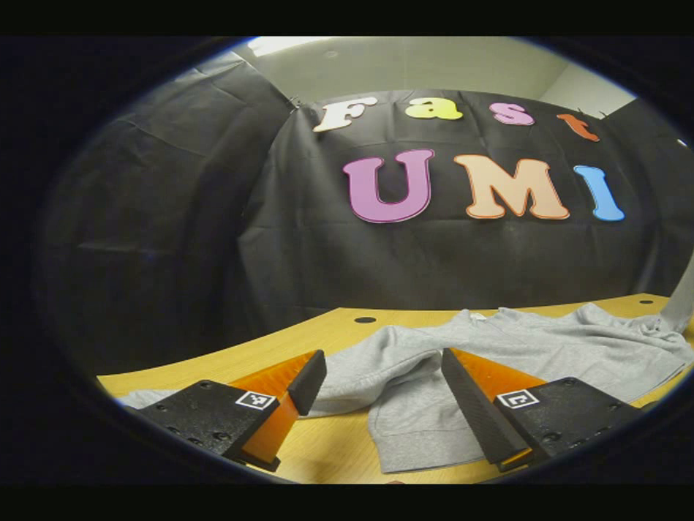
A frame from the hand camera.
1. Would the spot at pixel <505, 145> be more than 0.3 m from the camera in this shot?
Yes.
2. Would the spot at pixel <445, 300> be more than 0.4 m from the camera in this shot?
Yes.
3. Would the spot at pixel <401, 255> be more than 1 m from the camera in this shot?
No.
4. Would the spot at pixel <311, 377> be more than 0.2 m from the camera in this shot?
No.
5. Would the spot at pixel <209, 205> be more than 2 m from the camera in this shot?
No.
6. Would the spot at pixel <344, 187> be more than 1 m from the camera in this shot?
No.
